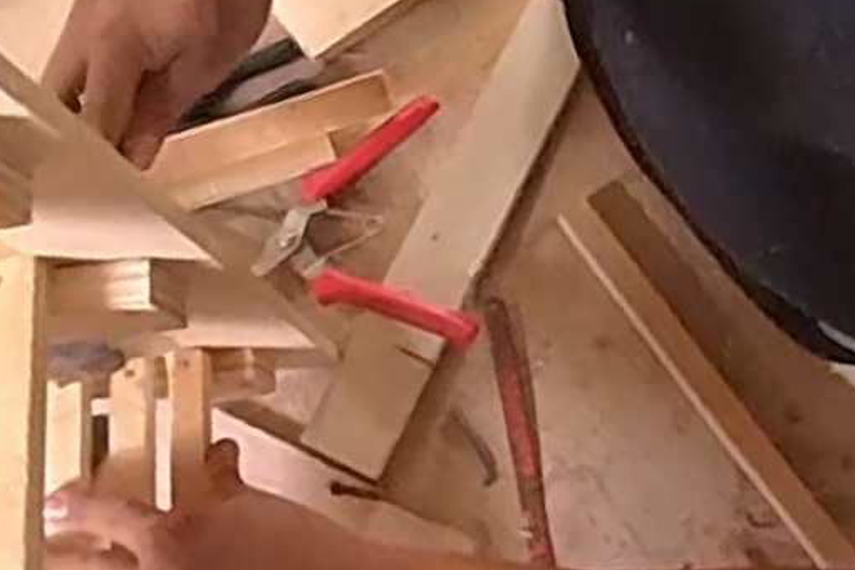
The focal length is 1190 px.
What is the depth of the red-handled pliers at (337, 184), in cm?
69.7
